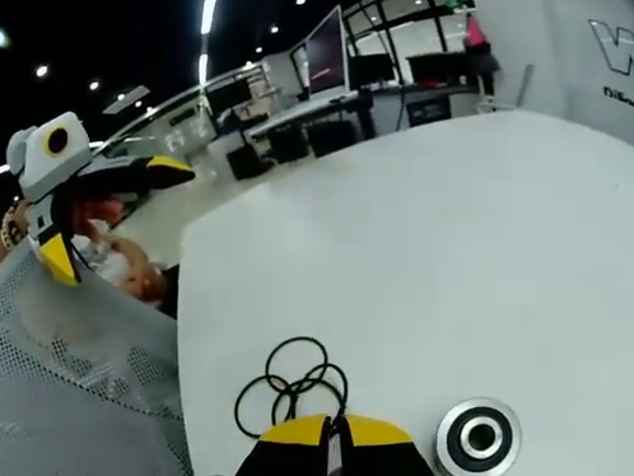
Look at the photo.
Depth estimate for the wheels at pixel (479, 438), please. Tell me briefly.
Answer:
Looks like 7.3 cm.
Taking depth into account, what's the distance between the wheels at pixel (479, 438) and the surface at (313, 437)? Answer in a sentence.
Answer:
It's about 7.2 cm.
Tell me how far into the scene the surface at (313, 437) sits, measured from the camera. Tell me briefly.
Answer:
7.2 cm or so.
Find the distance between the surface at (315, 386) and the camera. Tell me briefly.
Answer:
Around 14.2 cm.
